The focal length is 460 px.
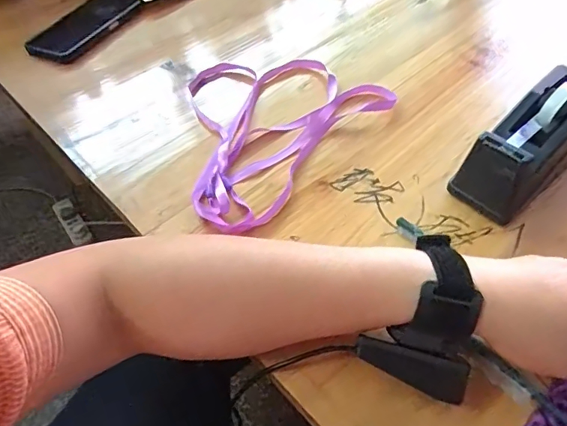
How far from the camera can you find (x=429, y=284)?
262mm

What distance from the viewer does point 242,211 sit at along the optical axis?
407 mm

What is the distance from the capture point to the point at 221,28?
630mm

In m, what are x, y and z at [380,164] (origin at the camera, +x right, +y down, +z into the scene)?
(0.093, -0.046, 0.441)

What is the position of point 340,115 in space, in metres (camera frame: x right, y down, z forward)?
(0.059, -0.102, 0.480)

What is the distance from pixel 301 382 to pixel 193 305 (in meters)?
0.093

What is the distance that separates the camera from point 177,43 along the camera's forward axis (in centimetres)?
61.3

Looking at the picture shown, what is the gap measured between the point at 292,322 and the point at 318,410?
6.6cm

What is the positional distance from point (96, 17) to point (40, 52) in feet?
0.288

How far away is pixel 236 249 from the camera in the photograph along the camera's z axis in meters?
0.289

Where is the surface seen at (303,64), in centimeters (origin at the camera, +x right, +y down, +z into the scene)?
(2.3, -17.4, 54.0)

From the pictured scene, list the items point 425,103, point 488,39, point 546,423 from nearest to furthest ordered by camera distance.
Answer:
point 425,103 < point 488,39 < point 546,423

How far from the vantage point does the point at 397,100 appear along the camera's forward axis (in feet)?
1.607

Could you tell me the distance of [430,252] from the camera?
286 millimetres

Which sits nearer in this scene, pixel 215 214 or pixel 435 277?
pixel 435 277

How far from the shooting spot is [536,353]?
0.268m

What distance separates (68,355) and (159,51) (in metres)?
0.466

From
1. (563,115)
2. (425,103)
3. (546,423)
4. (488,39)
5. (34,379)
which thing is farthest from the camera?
(546,423)

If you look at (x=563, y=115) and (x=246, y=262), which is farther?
(x=563, y=115)

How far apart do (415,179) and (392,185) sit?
0.024 metres

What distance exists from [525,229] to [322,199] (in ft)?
0.565

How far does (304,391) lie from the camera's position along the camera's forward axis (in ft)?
1.009

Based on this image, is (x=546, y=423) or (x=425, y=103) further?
(x=546, y=423)
